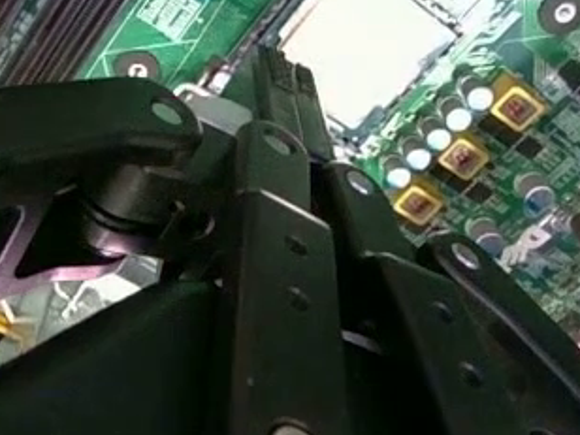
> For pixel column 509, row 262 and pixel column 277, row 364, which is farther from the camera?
pixel column 509, row 262
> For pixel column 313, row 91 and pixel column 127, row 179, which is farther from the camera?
pixel column 313, row 91
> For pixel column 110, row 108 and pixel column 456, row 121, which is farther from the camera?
pixel column 456, row 121
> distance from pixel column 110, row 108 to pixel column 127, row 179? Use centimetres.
1.1
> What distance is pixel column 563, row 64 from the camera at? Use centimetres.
19.5
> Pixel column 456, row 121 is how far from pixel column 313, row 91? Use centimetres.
5.3
